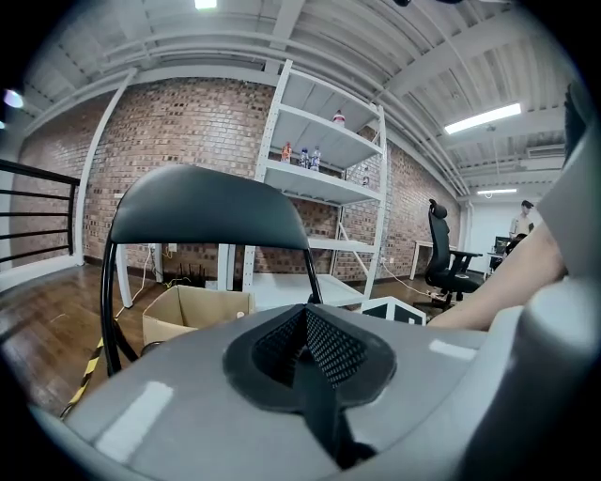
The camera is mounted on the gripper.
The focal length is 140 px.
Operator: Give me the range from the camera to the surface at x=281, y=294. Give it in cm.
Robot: Approximately 96.5 centimeters.
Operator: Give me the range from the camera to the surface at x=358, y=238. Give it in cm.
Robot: Approximately 175.8 centimeters.
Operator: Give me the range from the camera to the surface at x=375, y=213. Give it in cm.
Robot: Approximately 182.9 centimeters.
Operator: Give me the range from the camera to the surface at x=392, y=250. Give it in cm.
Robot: Approximately 203.8 centimeters.
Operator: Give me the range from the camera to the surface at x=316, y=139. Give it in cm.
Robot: Approximately 103.6 centimeters.
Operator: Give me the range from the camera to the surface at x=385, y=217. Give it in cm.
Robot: Approximately 192.1 centimeters.
